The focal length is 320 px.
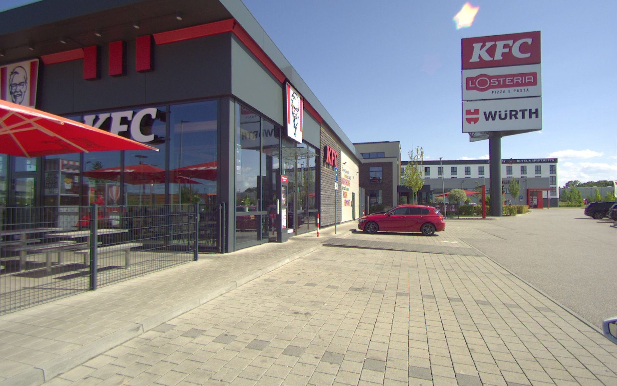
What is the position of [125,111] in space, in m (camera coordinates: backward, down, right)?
(-9.24, -2.36, -5.42)

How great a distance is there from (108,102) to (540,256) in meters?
13.5

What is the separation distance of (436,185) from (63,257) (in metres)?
74.2

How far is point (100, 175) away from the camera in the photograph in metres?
14.3

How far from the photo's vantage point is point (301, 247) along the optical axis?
911 cm

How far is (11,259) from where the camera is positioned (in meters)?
7.34

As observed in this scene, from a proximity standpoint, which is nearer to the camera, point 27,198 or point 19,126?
point 19,126

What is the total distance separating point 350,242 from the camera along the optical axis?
10.7 m

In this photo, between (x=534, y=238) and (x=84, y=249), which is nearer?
(x=84, y=249)

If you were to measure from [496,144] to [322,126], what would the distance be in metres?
28.1

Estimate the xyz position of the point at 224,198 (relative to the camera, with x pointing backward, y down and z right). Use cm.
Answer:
(-848, 8, -231)

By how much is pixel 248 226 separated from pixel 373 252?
10408 millimetres

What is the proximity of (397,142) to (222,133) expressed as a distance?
38.0 meters

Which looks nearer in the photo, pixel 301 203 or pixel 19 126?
pixel 19 126

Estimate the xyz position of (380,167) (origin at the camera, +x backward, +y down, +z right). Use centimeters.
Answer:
(-4049, -338, 893)

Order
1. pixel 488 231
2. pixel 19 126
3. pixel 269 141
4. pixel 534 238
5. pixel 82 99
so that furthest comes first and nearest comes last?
pixel 269 141
pixel 488 231
pixel 534 238
pixel 82 99
pixel 19 126

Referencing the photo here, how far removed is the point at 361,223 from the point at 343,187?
7.90 metres

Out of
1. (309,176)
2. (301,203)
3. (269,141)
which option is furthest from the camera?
(269,141)

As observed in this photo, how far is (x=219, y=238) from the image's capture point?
8318mm

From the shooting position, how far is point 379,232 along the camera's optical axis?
15251 millimetres

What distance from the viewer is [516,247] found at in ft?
35.3

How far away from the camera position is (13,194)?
10864mm

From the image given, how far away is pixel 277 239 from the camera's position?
1084 cm
